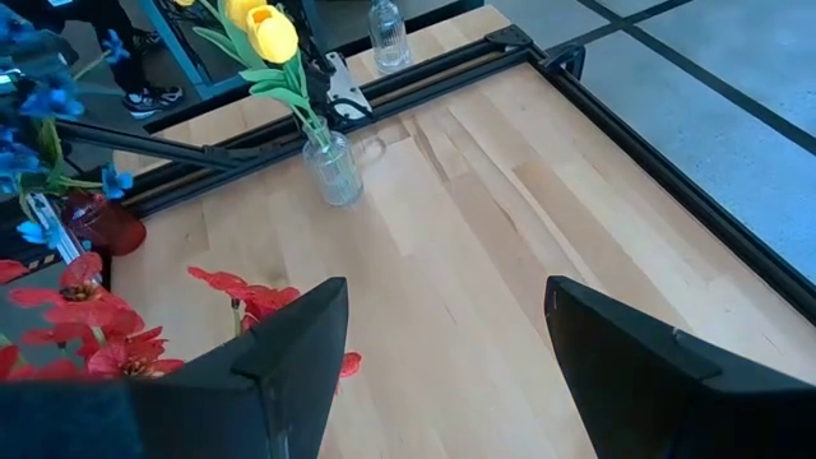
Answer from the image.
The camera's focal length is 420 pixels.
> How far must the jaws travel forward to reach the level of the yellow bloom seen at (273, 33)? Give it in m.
0.235
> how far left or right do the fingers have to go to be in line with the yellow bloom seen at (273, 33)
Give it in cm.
left: 10.8
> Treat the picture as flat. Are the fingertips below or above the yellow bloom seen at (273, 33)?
below
